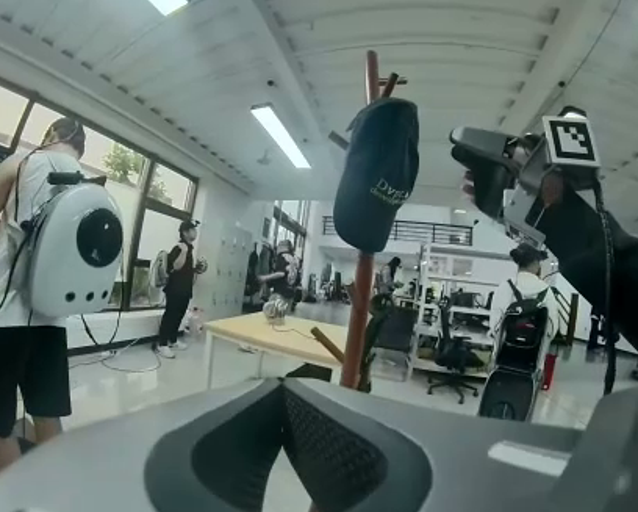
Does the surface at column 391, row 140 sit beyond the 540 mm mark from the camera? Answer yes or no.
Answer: No
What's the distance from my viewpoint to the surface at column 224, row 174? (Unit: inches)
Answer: ~142.5 in
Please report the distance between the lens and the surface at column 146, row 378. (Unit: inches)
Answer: ~70.1 in
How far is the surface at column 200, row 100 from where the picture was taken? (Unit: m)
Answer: ~2.055 m
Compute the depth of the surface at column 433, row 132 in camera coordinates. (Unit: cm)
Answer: ~236.9 cm
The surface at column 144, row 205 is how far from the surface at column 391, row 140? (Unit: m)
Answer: ~3.298 m
